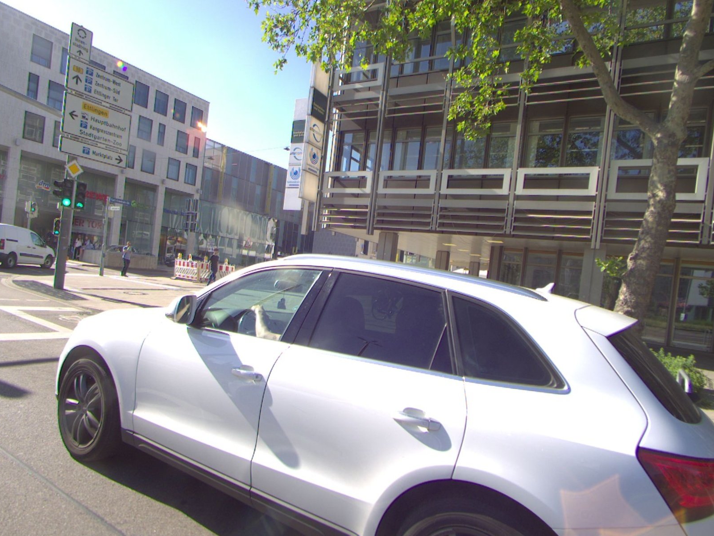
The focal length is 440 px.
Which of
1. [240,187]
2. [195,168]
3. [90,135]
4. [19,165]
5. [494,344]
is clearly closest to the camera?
[494,344]

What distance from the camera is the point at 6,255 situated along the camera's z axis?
58.4 ft

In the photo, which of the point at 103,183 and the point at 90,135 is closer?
the point at 90,135

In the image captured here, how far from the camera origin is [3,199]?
4226 centimetres

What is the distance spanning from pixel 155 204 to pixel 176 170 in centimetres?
504

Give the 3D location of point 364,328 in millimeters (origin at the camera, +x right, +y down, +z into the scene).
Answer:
(40, 328, 2450)

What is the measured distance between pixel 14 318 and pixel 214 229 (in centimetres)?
5847

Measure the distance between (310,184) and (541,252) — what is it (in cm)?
954

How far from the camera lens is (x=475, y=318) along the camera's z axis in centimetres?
199

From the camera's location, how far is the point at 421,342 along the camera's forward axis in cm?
308

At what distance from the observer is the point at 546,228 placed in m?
14.9

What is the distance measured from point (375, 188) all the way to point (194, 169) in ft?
153

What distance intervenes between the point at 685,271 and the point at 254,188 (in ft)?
199

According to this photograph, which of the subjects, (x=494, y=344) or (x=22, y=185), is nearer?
(x=494, y=344)

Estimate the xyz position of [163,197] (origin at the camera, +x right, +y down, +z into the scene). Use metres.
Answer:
(-23.76, -8.34, 53.27)

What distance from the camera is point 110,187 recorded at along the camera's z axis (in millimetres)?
51103

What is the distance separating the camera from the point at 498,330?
1915 millimetres

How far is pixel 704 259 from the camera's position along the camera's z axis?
15.5 metres

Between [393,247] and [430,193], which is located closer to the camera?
[430,193]

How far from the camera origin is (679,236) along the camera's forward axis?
43.4 feet

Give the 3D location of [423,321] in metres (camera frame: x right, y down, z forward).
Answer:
(0.47, 0.36, 3.12)

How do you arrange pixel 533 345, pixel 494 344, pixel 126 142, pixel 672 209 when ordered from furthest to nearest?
pixel 126 142
pixel 672 209
pixel 533 345
pixel 494 344

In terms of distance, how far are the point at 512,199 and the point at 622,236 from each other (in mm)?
3286
